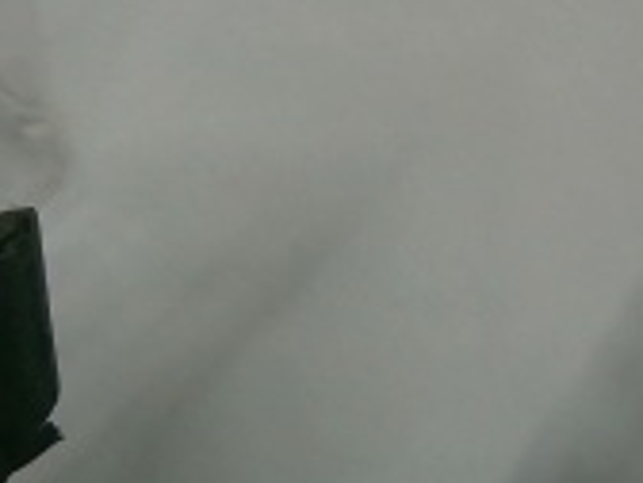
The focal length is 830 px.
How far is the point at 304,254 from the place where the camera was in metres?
0.135

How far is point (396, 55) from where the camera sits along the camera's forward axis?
0.523ft

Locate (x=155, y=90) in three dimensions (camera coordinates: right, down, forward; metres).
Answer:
(-0.029, -0.027, 0.148)

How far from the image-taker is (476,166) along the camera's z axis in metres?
0.148

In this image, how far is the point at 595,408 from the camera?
12.7 cm

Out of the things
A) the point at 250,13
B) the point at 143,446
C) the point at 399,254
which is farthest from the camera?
the point at 250,13

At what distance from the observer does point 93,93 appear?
0.146 m

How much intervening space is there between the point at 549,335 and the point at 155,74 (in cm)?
8.2

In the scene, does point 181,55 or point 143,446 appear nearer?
point 143,446

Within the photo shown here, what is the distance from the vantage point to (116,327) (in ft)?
0.411

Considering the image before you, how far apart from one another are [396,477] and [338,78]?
0.074 m

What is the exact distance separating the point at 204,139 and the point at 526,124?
60mm

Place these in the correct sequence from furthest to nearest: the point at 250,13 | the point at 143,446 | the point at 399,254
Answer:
the point at 250,13 > the point at 399,254 > the point at 143,446

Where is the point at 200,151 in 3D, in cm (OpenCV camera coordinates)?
(-2.0, -1.5, 14.3)

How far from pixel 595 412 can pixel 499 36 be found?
79 millimetres

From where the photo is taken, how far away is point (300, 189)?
14.1cm

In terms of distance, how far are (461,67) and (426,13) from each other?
1.5 cm

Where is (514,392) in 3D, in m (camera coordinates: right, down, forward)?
(0.030, 0.023, 0.127)

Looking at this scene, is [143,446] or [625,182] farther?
[625,182]

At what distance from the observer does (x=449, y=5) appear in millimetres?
168

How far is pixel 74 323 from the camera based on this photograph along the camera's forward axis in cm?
12.4
